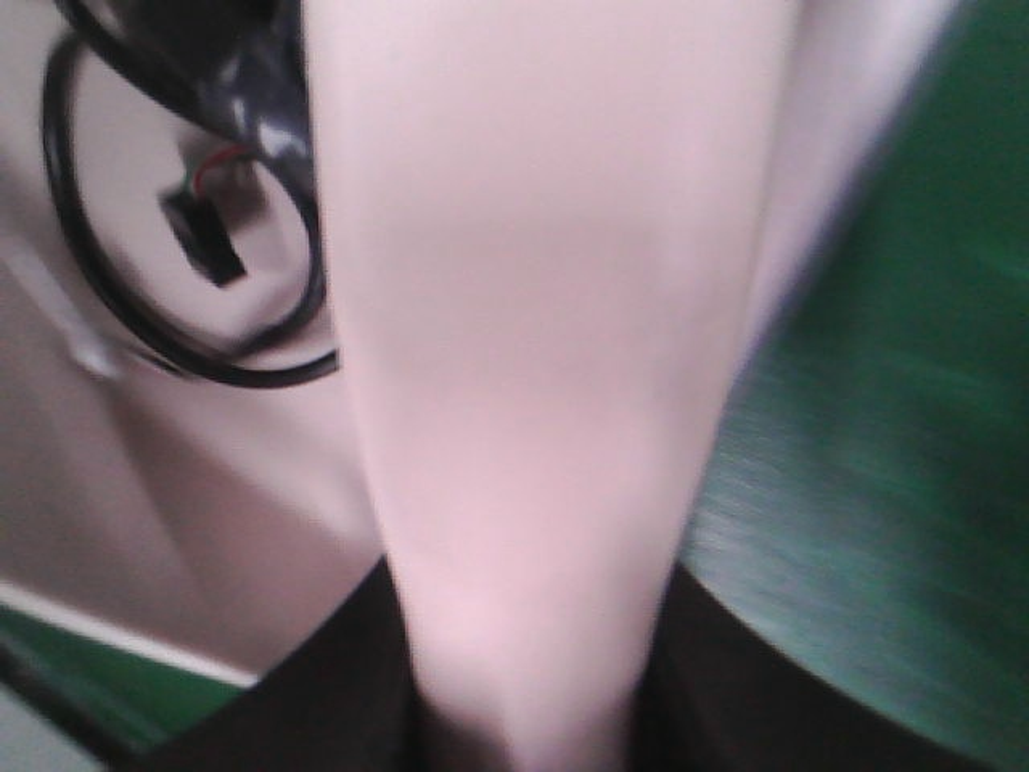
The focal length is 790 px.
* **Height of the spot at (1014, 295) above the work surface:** 0.000 m
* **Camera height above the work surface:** 0.152 m
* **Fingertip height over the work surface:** 0.051 m
